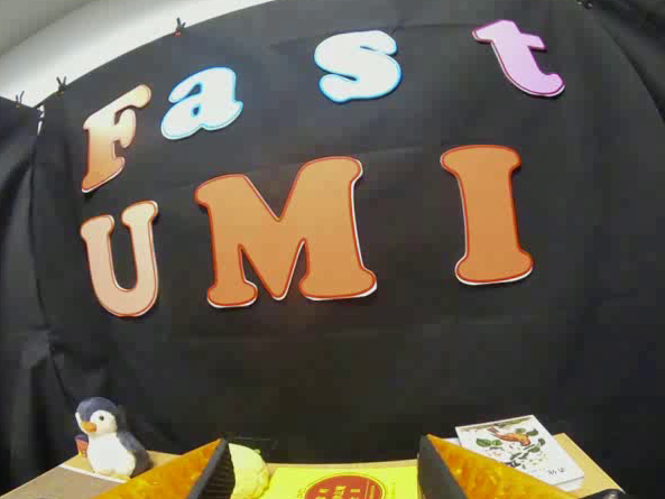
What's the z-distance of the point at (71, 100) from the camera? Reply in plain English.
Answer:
Looking through the camera, the point at (71, 100) is about 99.8 cm away.
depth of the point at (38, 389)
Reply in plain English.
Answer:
Looking through the camera, the point at (38, 389) is about 77.6 cm away.
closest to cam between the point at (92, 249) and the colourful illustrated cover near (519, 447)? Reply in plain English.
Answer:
Comparing the point at (92, 249) with the colourful illustrated cover near (519, 447), the nearer to the camera is the colourful illustrated cover near (519, 447).
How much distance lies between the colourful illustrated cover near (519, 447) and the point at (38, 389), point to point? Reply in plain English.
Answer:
A string stretched from the colourful illustrated cover near (519, 447) to the point at (38, 389) would measure 125.1 cm.
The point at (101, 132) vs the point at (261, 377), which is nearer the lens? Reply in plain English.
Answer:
In the depth comparison of the point at (101, 132) and the point at (261, 377), the closer one is the point at (261, 377).
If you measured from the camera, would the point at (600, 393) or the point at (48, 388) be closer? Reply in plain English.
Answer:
Looking at the point at (600, 393) and the point at (48, 388), what sits nearer the lens is the point at (600, 393).
